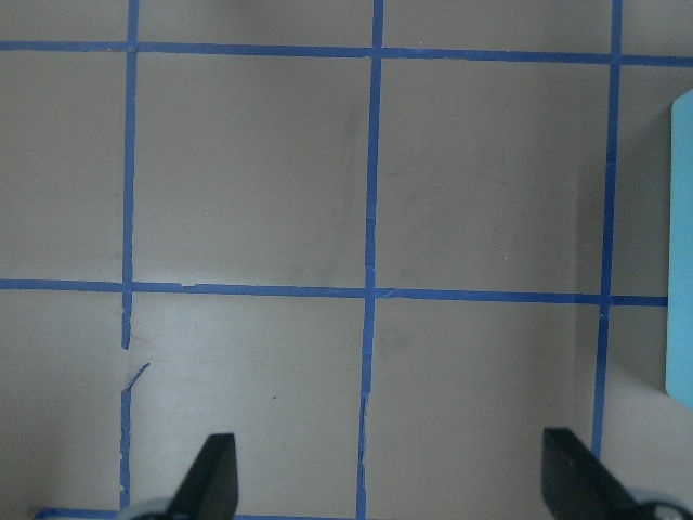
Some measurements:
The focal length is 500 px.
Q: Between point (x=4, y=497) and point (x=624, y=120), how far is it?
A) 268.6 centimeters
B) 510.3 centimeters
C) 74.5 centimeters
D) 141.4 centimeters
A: C
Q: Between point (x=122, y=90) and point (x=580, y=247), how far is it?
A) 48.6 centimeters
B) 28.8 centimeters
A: A
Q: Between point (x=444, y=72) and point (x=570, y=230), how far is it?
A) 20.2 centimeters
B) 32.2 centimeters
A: A
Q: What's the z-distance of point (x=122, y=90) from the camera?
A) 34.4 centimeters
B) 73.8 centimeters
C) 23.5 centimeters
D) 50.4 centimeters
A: D
